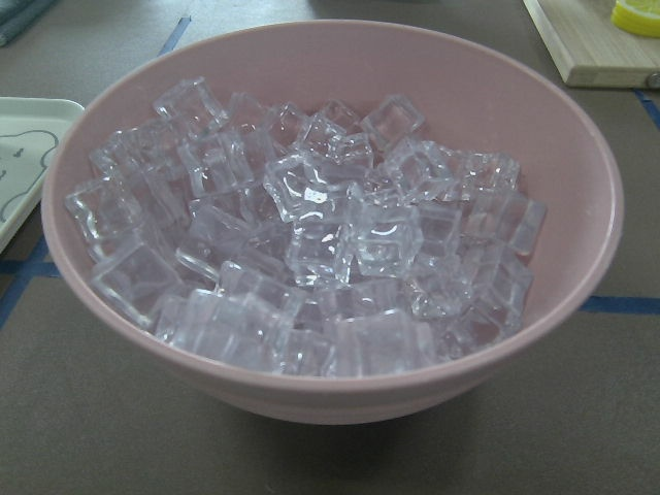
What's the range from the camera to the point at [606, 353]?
226 millimeters
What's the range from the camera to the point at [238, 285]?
166 millimeters
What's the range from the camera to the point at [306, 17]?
476 millimeters
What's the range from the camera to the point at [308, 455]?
194 millimeters
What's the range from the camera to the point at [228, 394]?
133 millimeters
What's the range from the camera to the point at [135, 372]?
219 millimeters
